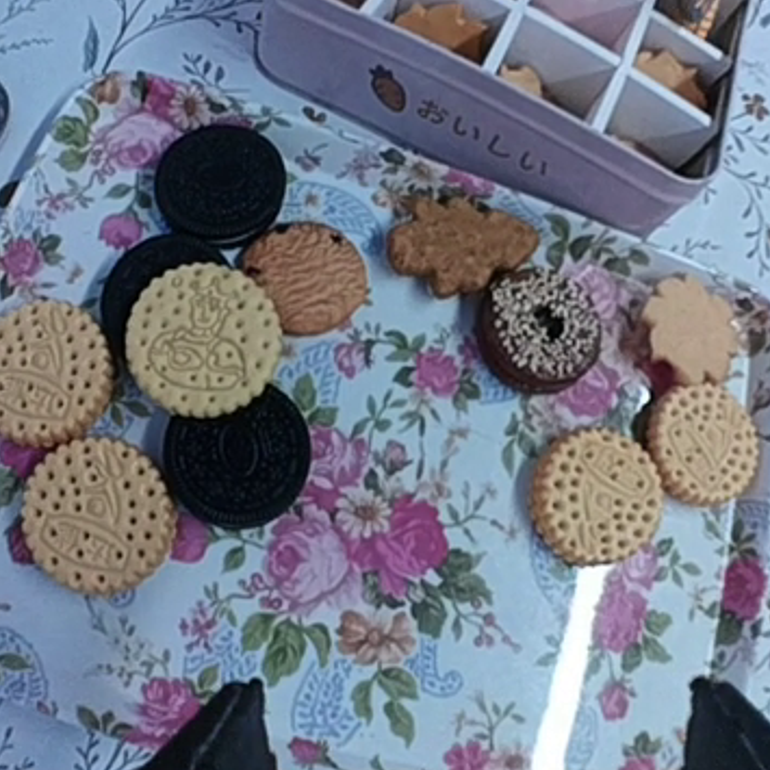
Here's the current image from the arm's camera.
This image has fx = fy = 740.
**Would a gripper nudging the golden round biscuit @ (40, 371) straight to the image's vertical midline push it right or left?**
right

**To reach the golden round biscuit from the image centre, should the gripper move away from or towards the image's right edge?**
away from

